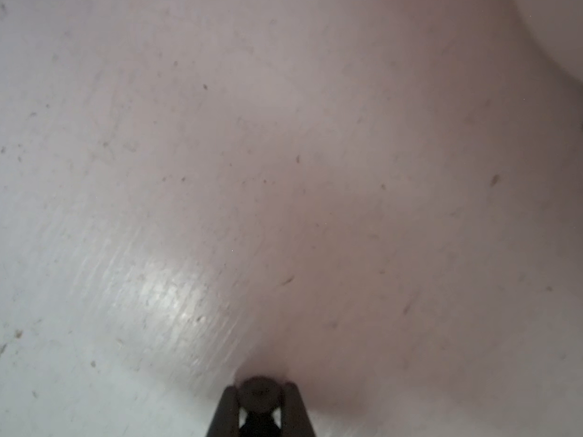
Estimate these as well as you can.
In camera coordinates, the spot at pixel <564, 242> has a depth of 9 cm.
The range from the camera to the spot at pixel <303, 292> is 9 cm.
Comparing the spot at pixel <408, 416> and the spot at pixel <413, 47>, the more distant object is the spot at pixel <408, 416>.
Between the spot at pixel <303, 292> and the spot at pixel <431, 108>, the distance is 6 cm.
The spot at pixel <308, 157> is at a depth of 8 cm.
Measured from the camera, the spot at pixel <431, 108> is 8 cm away.
The spot at pixel <156, 415> has a depth from the camera of 10 cm.
